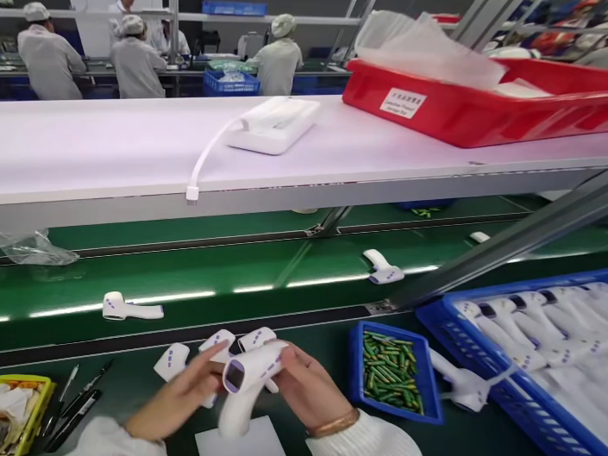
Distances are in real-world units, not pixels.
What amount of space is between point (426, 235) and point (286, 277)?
674 mm

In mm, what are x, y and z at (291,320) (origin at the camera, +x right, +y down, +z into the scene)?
(-26, 297, 670)

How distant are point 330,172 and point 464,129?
0.18 meters

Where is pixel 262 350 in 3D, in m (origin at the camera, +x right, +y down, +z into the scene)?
(-0.041, 0.181, 0.291)

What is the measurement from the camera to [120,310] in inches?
19.56

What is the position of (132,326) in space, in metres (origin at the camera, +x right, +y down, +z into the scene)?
(-0.371, 0.299, 0.503)

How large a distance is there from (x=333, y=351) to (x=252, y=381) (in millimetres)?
473

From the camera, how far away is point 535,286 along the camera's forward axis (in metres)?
0.98

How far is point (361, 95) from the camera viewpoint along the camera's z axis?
18.48 inches

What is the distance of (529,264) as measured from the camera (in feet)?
6.81

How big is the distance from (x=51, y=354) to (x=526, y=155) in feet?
2.77

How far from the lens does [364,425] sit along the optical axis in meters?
0.28

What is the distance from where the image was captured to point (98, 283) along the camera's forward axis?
3.153 feet

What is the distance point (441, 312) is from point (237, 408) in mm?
606

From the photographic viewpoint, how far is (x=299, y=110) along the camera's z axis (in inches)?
13.06

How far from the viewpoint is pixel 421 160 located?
35.5 centimetres

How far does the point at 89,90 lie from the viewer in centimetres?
323.6
